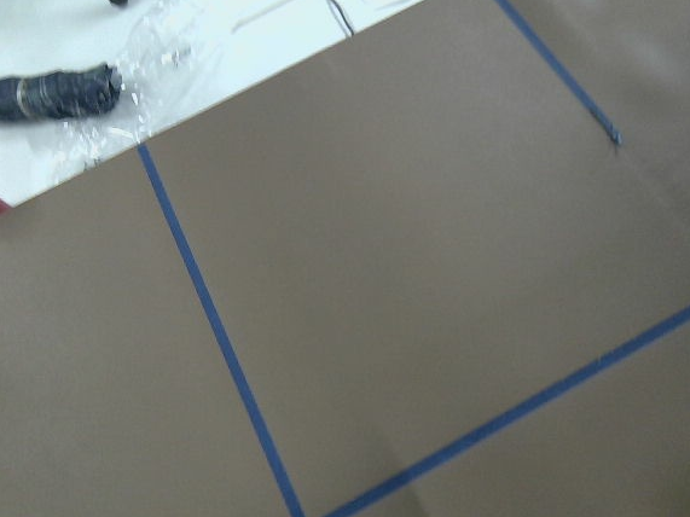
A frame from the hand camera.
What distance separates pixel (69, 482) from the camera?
Roughly 446 millimeters from the viewpoint.

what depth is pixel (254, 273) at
Approximately 491 millimeters.

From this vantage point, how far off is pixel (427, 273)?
Its depth is about 465 millimeters.

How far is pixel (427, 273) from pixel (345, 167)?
~129 millimeters

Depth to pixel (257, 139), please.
That's 543 millimeters.

